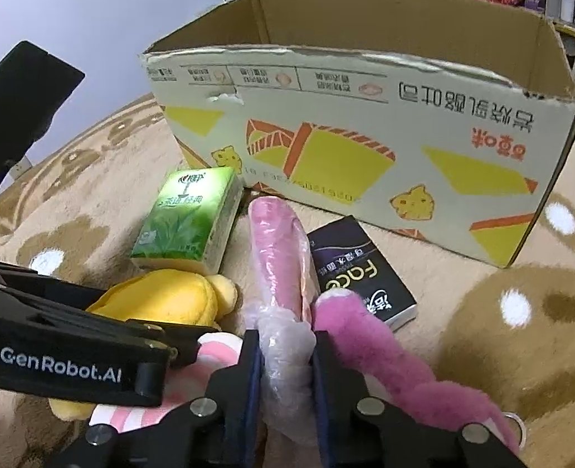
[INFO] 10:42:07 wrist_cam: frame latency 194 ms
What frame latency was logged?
194 ms
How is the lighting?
Bright and fairly even
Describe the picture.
Black gripper fingers reach toward a pink item among soft-looking yellow and pink things and small green and black boxes, beside a large open patterned box on a spotted beige and brown surface.
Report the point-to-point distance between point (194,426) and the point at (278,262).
7 cm
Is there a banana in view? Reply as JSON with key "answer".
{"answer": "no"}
